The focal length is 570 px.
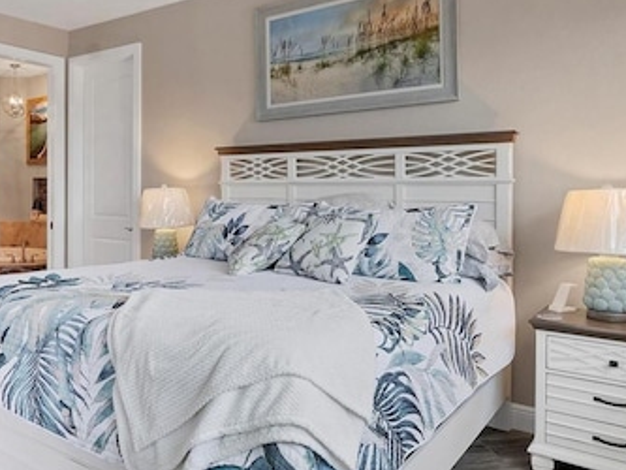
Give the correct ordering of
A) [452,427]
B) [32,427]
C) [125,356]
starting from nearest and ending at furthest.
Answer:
[125,356] → [32,427] → [452,427]

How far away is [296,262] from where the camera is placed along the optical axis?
2.69 meters

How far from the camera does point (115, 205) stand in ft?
15.4

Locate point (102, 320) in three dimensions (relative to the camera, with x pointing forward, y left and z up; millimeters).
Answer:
(1642, 628, -251)

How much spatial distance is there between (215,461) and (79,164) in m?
4.22

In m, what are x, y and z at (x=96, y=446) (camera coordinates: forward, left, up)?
(1.56, 0.60, -0.58)

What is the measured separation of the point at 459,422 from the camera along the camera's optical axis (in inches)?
90.2

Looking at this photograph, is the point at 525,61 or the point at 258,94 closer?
the point at 525,61

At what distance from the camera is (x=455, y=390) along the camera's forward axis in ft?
6.75

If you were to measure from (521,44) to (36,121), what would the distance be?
5.66 m

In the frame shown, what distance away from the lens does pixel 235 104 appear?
13.0 feet

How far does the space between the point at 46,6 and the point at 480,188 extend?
11.6ft

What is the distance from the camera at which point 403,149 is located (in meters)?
3.25

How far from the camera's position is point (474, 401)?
8.12 feet

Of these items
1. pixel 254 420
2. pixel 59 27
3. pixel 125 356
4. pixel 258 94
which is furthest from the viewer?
pixel 59 27

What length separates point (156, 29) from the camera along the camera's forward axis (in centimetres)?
428

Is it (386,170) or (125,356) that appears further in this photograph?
(386,170)

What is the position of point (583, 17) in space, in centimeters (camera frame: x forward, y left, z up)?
(279, -128, 105)

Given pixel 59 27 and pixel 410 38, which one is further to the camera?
pixel 59 27

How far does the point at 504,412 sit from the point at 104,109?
3.80 meters

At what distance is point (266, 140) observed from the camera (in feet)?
12.6

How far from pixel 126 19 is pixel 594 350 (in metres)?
4.02

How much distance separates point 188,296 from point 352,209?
1287 mm
